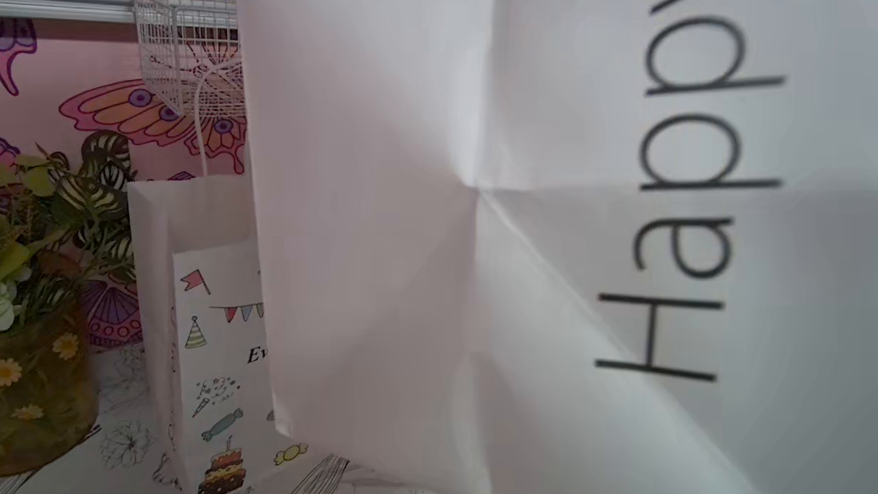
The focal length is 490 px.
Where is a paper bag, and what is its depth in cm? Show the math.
Position in the image: (190, 219)
Edges: (177, 181), (242, 486)
Span in pixels = sqrt((242 - 177)^2 + (486 - 181)^2) = 312 px
Physical span ≈ 28.7 cm
Depth = focal length * physical span / span in pixels = 490 * 28.7 / 312 = 45.1 cm
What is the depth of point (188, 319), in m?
0.365
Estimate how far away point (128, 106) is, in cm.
56.8
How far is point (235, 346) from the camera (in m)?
0.403
